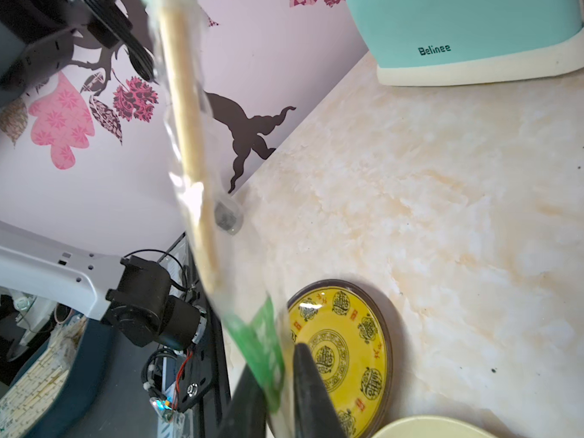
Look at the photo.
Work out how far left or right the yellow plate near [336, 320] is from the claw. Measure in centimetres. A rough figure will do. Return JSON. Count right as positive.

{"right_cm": 6}

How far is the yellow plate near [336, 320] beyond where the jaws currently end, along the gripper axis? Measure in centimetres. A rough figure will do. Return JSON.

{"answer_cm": 16}

